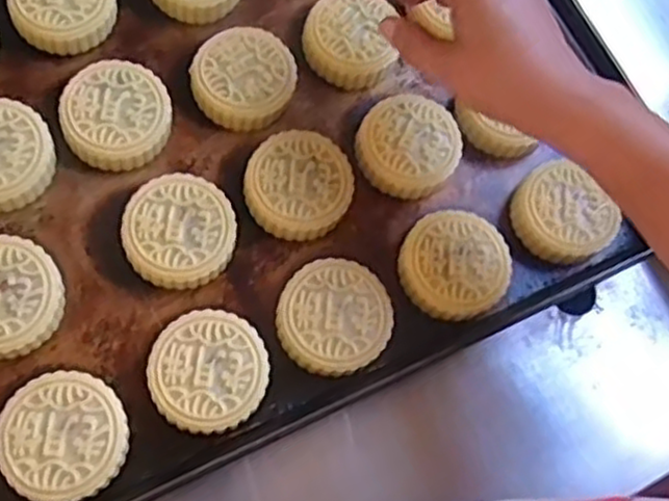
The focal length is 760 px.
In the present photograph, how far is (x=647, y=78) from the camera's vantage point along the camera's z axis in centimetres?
57.4

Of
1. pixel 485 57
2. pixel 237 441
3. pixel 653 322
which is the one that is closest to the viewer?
pixel 485 57

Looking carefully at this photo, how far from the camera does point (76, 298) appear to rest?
1.548 ft

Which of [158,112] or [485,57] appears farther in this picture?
[158,112]

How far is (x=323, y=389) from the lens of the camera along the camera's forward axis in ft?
1.59

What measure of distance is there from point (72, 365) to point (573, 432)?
1.088 ft

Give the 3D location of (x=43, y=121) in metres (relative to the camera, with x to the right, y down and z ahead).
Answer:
(-0.188, -0.084, 0.484)

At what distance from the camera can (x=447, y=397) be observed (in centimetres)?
52.6

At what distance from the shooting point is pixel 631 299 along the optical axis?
1.835ft

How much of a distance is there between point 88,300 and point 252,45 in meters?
0.21

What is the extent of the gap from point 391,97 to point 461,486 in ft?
0.90

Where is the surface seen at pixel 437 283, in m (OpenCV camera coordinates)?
(0.066, 0.021, 0.493)

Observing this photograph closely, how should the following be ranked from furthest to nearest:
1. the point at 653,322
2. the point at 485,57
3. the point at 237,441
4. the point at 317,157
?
the point at 653,322 > the point at 317,157 > the point at 237,441 > the point at 485,57

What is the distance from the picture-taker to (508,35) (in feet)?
1.36

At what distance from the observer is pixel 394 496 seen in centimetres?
51.7

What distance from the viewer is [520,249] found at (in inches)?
21.30

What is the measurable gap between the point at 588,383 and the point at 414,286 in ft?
0.50

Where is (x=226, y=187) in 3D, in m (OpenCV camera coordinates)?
(-0.072, -0.042, 0.506)

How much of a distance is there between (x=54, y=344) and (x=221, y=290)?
0.11 m

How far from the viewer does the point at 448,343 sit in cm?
52.1

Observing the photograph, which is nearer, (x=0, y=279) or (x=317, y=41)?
(x=0, y=279)

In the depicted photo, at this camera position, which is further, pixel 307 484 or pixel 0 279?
pixel 307 484

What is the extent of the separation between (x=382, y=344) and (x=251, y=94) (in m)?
0.19
